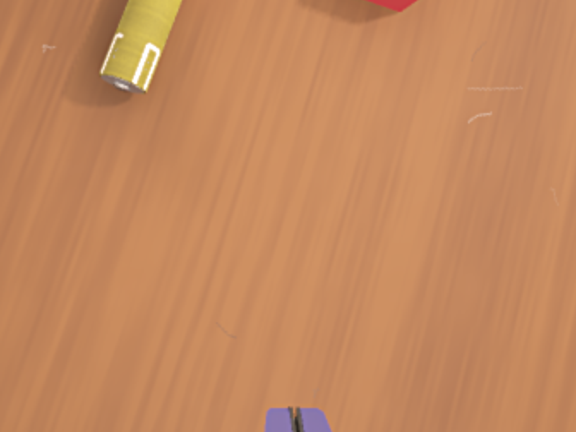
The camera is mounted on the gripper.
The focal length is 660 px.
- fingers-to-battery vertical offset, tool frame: 3 in up
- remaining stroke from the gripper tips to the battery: 3 in
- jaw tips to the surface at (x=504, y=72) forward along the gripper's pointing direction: 4 in
